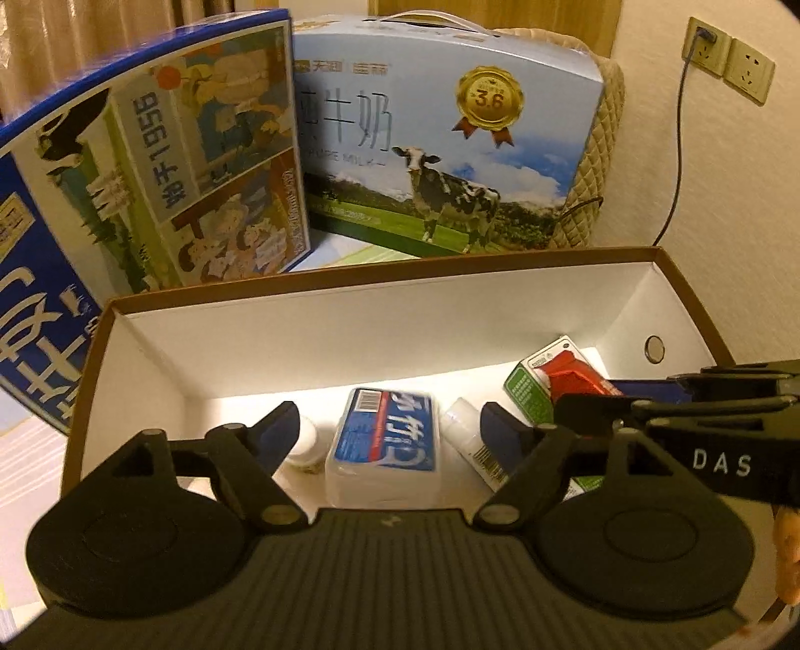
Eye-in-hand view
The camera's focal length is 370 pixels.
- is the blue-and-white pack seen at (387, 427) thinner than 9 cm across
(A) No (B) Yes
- (B) Yes
